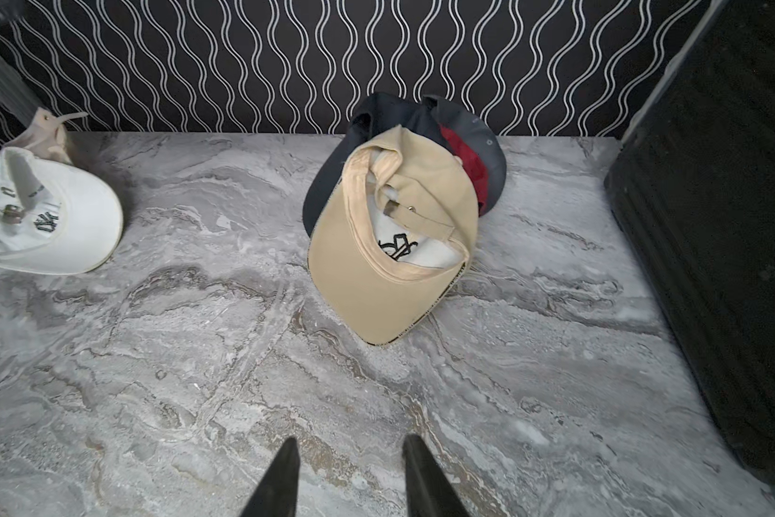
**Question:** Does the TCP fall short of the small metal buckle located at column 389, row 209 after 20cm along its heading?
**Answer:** yes

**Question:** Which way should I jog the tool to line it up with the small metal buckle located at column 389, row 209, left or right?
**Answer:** right

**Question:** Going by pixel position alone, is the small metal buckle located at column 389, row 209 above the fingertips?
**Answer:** yes

